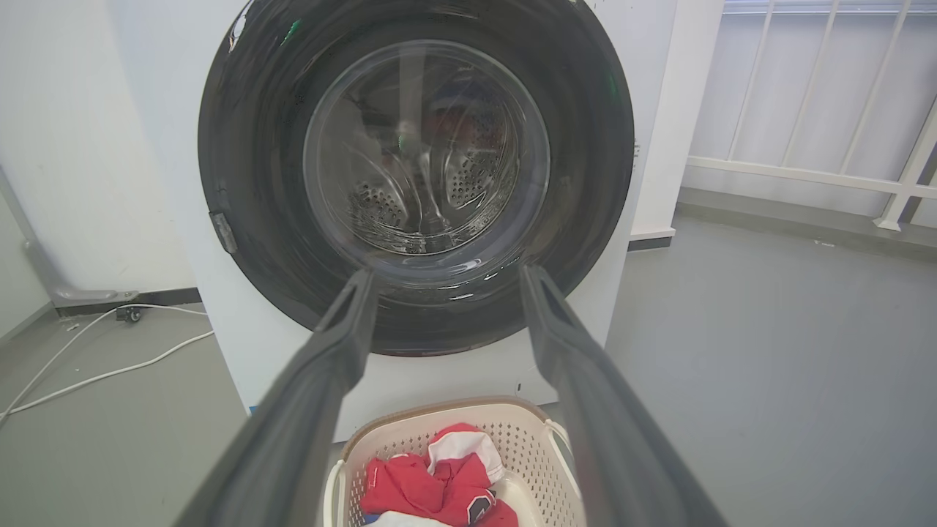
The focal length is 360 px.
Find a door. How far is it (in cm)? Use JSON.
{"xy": [447, 272], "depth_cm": 52.7}
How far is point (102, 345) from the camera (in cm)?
88.4
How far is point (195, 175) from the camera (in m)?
0.379
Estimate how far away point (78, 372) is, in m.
0.796
